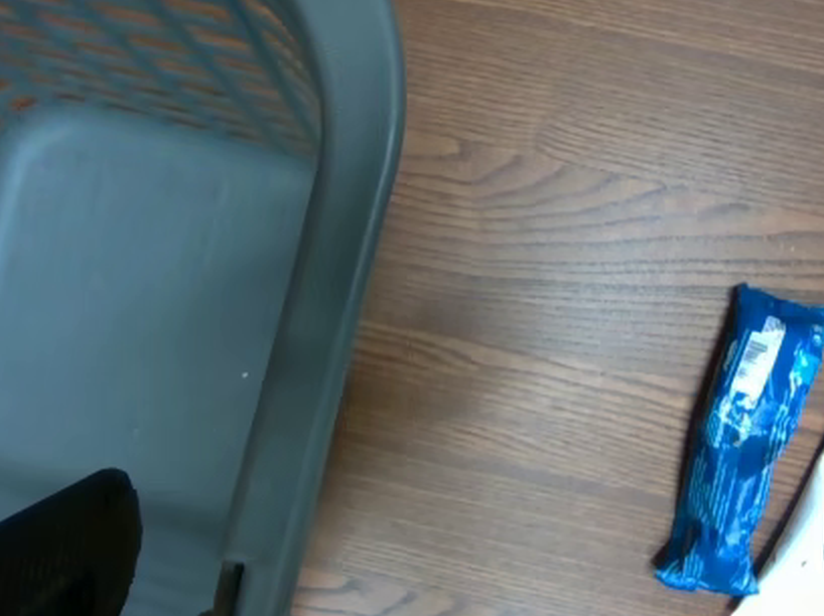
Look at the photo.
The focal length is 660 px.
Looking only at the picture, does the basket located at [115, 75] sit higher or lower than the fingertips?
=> higher
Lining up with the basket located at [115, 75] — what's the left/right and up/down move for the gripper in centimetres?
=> left 17.9 centimetres; up 2.0 centimetres
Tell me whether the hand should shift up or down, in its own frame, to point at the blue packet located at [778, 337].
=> down
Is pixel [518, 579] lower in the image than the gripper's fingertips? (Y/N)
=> Y
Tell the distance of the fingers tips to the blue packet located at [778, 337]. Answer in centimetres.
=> 34.0 centimetres
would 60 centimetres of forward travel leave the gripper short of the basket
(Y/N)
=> N
